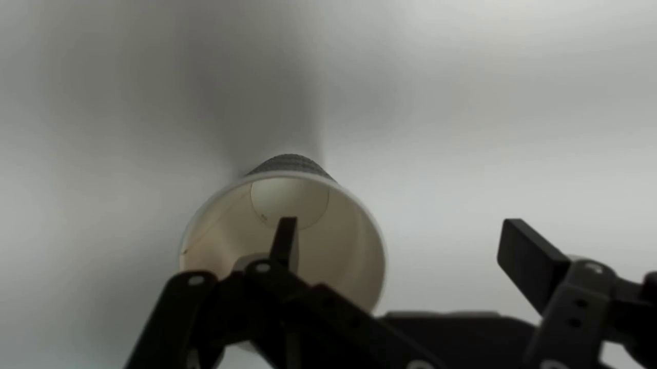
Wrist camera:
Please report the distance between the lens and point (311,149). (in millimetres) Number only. 262
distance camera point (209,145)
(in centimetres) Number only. 25.4
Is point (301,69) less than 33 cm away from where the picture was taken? Yes
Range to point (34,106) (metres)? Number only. 0.238
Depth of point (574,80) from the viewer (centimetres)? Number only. 26.8
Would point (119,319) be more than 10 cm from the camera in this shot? Yes
